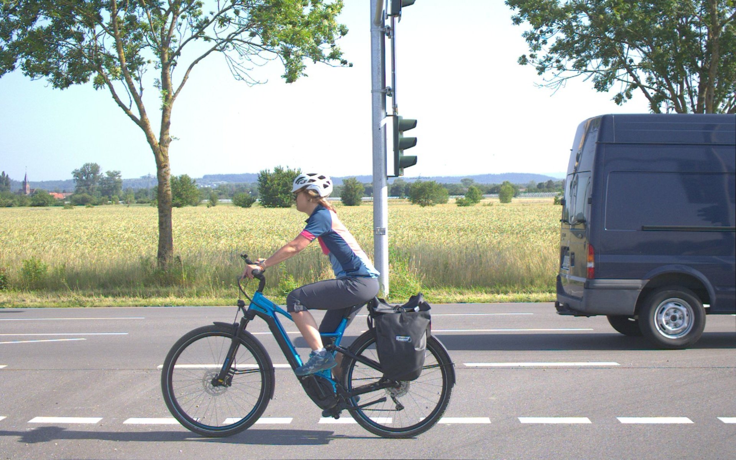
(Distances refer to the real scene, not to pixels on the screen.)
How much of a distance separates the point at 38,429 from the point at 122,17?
2444cm

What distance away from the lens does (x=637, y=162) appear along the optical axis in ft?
46.8

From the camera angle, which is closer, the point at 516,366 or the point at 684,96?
the point at 516,366

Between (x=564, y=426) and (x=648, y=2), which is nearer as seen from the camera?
(x=564, y=426)

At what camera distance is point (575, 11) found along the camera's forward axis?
1241 inches

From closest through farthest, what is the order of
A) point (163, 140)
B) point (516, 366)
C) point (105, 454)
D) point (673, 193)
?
point (105, 454) < point (516, 366) < point (673, 193) < point (163, 140)

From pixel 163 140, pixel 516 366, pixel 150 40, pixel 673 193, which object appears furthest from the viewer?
pixel 150 40

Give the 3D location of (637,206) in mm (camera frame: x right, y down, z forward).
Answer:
(2930, -201, 14164)

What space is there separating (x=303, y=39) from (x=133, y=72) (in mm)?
5511

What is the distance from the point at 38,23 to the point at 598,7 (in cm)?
1546

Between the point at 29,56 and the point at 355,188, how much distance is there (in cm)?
2781

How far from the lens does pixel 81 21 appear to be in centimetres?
3610

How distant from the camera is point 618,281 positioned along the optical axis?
564 inches

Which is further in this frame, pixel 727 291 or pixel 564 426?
pixel 727 291

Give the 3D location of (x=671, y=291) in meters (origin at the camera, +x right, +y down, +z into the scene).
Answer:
(3.31, 0.71, 14.21)

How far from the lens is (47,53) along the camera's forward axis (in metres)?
35.0

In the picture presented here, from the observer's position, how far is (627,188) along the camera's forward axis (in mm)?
14259

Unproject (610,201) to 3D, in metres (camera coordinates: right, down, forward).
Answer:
(2.65, -0.25, 14.19)

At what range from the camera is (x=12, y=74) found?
3474 centimetres

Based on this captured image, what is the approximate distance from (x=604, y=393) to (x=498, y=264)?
24034 mm

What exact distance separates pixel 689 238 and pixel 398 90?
37.5 feet

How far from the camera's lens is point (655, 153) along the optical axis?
1424cm

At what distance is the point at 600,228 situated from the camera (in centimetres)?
1415
